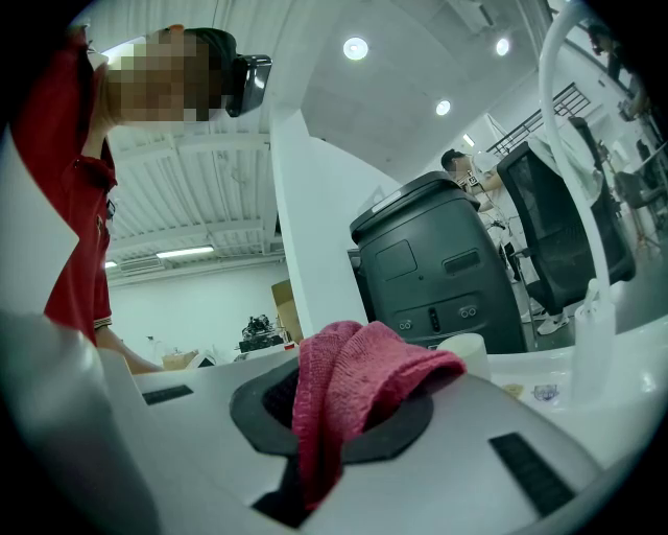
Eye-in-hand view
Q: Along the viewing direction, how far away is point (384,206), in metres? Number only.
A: 0.56
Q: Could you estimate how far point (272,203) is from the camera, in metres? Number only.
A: 2.38
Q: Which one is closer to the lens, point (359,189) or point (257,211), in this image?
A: point (359,189)
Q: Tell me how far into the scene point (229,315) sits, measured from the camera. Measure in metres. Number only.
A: 3.02
